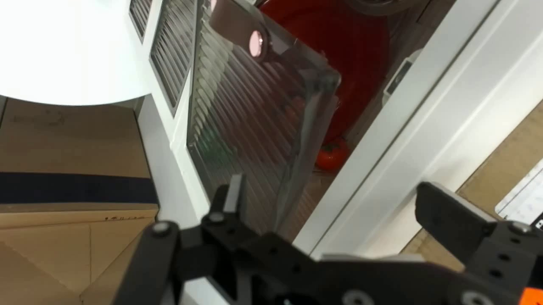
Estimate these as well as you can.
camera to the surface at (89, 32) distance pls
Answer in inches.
30.6 inches from the camera.
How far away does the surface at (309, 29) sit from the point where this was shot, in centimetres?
It's 38.5 centimetres away.
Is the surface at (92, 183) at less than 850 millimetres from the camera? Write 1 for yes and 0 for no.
0
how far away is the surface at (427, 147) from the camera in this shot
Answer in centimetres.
It's about 14.1 centimetres away.
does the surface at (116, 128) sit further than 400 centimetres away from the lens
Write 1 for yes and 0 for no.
0
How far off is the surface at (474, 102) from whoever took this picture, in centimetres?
About 12.7 centimetres.
